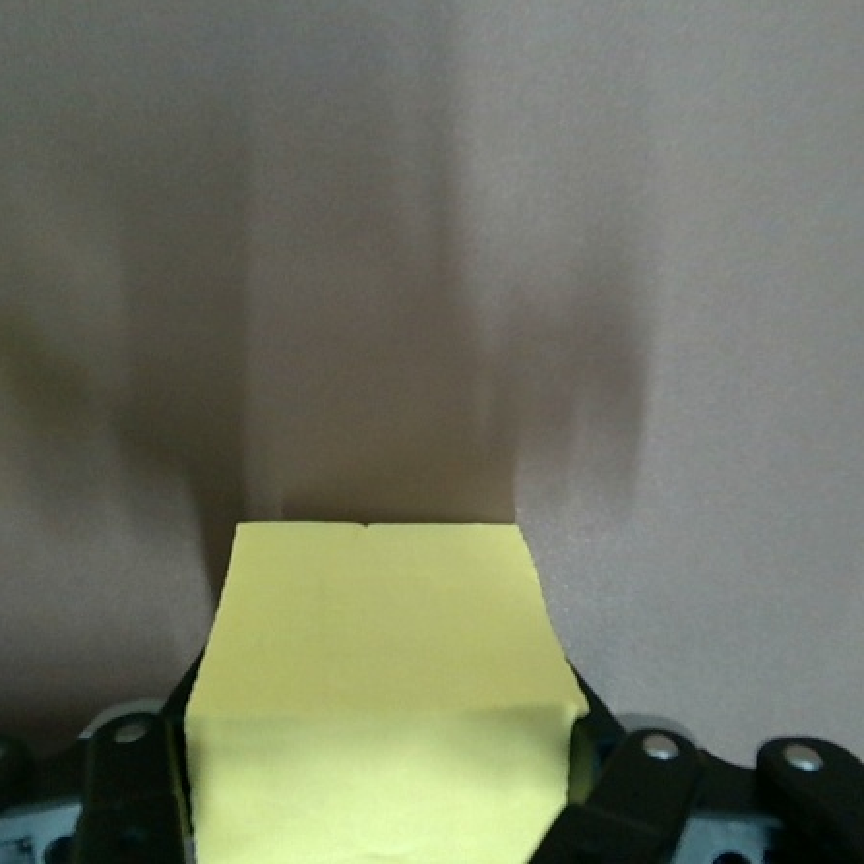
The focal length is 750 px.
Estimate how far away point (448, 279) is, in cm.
15.1
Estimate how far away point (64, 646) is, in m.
0.179
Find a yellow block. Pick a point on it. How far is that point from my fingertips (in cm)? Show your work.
Where the fingertips would meet: pixel (389, 691), depth ≈ 16.4 cm
Yellow block: pixel (384, 704), depth ≈ 11.1 cm
Ahead = object depth - fingertip depth = 11.1 - 16.4 = -5.3 cm
Right of the fingertips ≈ 0.3 cm
Down from the fingertips ≈ -1.8 cm
Straight-line distance = sqrt(ahead^2 + right^2 + down^2) = sqrt((-5.3)^2 + 0.3^2 + (-1.8)^2) = 5.6 cm
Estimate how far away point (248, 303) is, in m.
0.152
